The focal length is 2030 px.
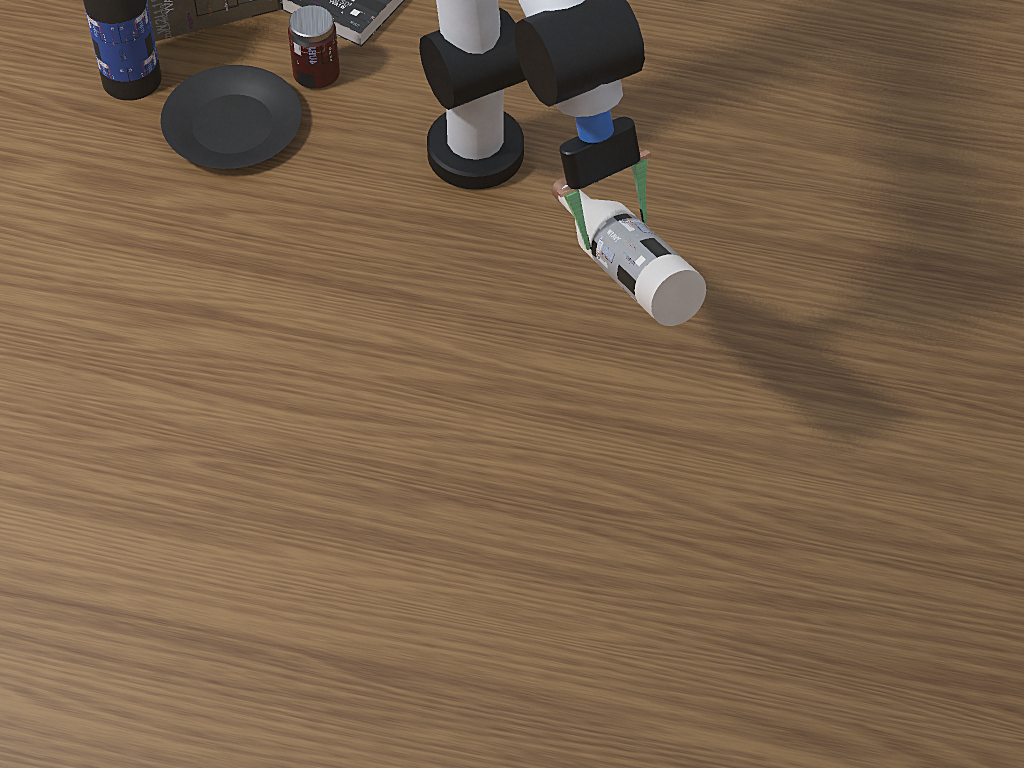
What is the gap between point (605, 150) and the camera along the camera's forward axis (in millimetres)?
2428

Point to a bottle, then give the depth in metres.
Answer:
(639, 260), 2.434 metres

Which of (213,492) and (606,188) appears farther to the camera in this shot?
(606,188)

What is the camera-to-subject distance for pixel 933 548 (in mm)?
2537

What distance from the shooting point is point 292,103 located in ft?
9.678

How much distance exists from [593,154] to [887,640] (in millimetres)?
688

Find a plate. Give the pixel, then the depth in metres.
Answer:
[231,116], 2.953 metres

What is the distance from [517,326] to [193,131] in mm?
585

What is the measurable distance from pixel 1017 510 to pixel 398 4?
3.991ft

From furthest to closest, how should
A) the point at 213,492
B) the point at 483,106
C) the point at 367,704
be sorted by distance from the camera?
the point at 483,106 → the point at 213,492 → the point at 367,704

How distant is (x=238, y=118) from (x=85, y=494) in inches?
26.03

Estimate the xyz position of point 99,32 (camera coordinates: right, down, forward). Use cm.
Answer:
(-58.4, -49.8, 287.1)

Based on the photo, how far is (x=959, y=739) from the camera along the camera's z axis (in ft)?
7.826

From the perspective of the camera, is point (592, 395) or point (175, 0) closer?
point (592, 395)

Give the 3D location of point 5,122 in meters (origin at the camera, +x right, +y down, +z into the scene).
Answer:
(-0.737, -0.381, 2.949)

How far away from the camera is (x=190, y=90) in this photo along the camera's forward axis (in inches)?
116.82

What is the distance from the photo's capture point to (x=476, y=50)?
2702mm

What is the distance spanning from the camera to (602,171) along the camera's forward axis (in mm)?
2443

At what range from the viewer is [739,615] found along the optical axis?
2481 millimetres
